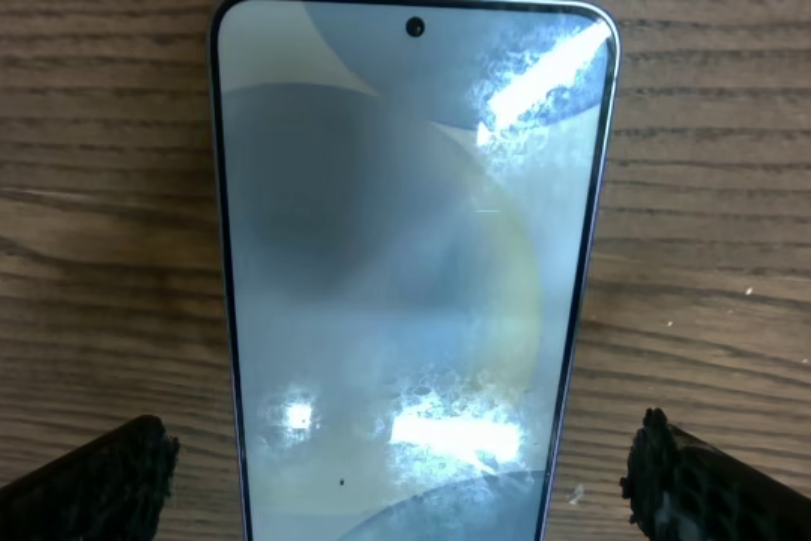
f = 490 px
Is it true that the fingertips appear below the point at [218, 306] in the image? Yes.
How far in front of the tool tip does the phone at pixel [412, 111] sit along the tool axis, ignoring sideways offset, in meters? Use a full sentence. The phone at pixel [412, 111] lies ahead of the gripper tips, along the gripper axis, by 0.023m.
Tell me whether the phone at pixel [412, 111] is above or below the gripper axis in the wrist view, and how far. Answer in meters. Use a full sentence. According to the wrist camera, the phone at pixel [412, 111] sits relative to the claw's center line at 0.059m up.
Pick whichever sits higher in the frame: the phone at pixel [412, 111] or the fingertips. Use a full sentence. In the frame, the phone at pixel [412, 111] appears higher than the fingertips.
